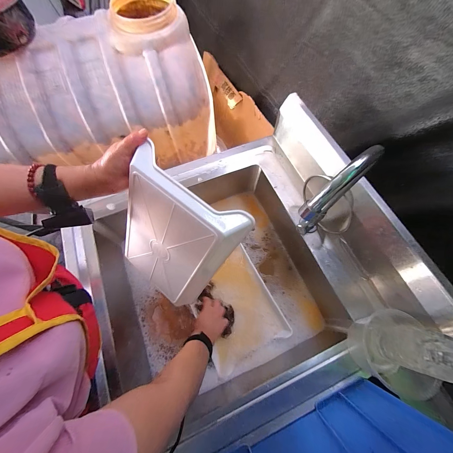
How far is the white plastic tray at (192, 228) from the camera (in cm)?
41.3
